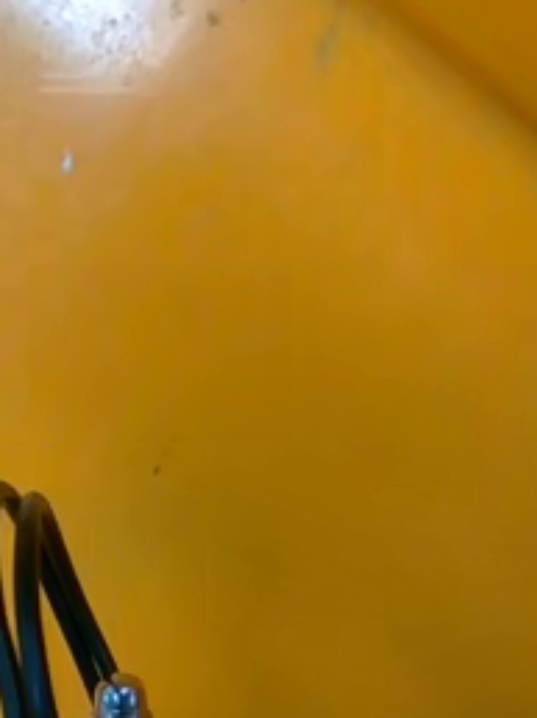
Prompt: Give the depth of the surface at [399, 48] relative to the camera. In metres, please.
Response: 0.158 metres

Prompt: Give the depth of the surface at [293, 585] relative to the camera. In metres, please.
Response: 0.166 metres

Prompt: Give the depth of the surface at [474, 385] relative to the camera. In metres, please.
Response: 0.164 metres

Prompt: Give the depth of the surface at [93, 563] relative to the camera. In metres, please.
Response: 0.162 metres

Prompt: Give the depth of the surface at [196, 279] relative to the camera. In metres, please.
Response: 0.158 metres

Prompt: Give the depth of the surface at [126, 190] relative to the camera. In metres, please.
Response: 0.156 metres

